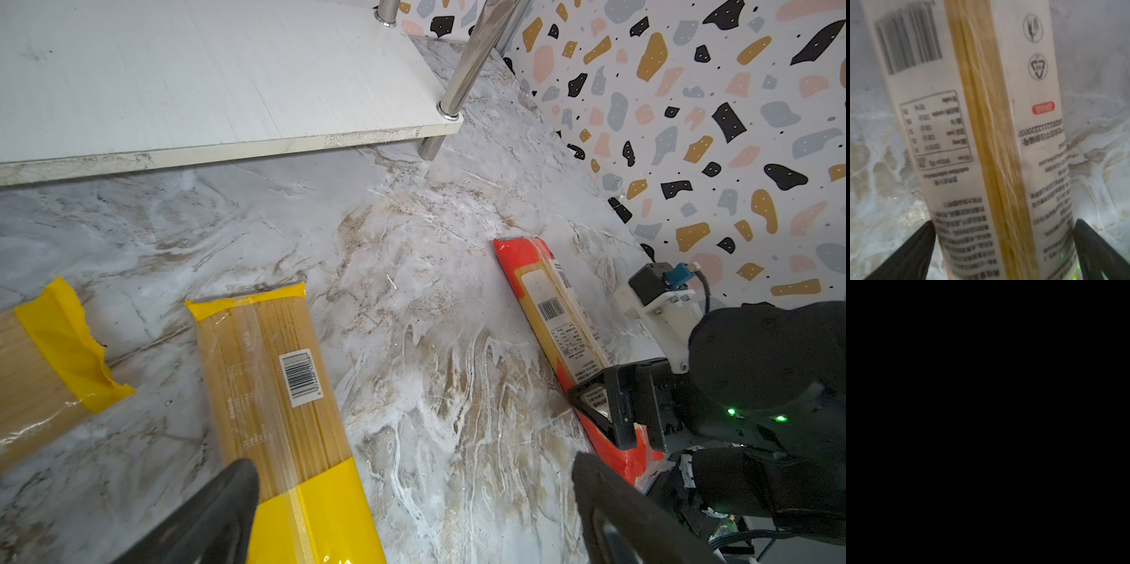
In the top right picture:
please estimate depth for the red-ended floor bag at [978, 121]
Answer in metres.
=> approx. 0.069 m
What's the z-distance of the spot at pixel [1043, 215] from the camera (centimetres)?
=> approx. 7.7 cm
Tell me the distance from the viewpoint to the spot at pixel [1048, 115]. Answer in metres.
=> approx. 0.075 m
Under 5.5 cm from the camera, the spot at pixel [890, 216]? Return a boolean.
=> false
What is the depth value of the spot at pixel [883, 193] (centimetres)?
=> approx. 10.6 cm
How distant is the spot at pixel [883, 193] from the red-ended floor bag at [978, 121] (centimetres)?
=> approx. 8.1 cm
